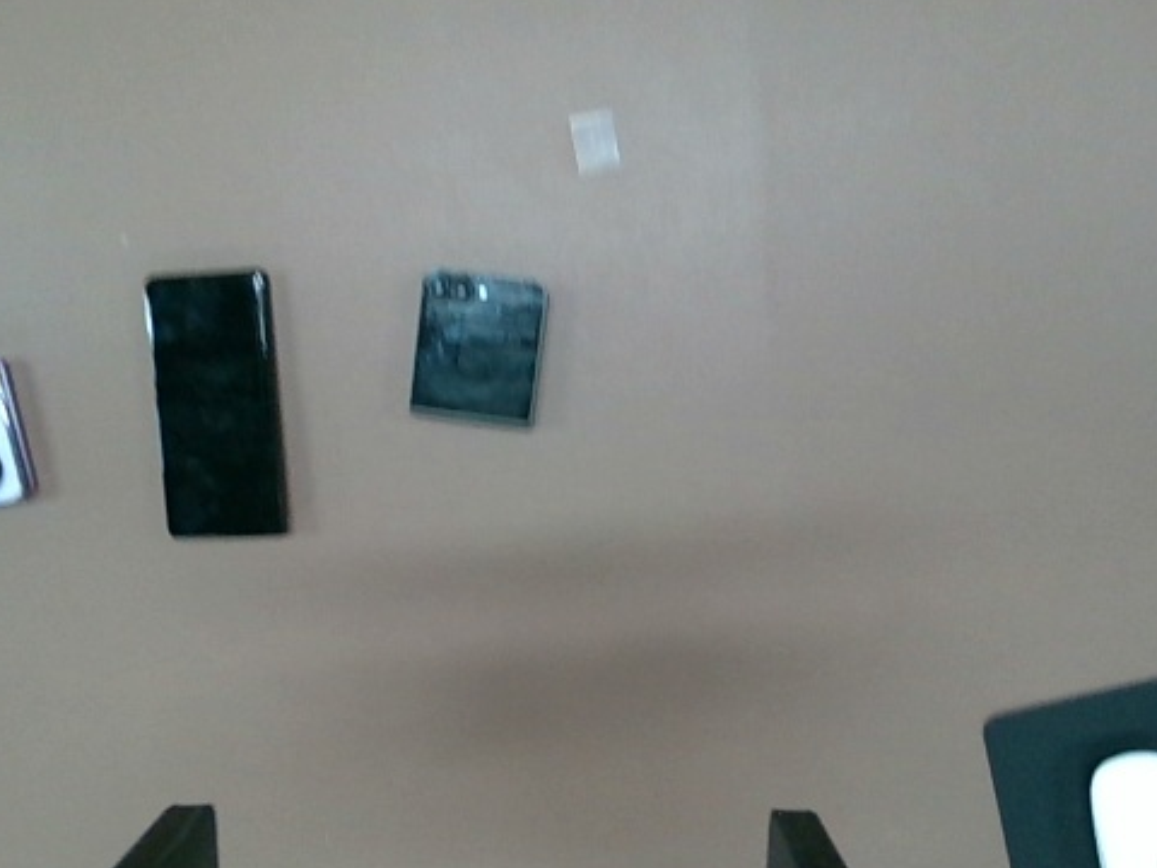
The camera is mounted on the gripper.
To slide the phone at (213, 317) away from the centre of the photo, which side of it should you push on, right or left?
right

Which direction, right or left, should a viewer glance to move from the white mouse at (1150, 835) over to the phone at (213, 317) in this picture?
left

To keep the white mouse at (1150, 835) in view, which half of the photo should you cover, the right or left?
left

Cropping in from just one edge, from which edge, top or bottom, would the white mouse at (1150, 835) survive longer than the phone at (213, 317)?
top

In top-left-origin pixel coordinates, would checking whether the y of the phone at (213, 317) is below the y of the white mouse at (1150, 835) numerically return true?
yes

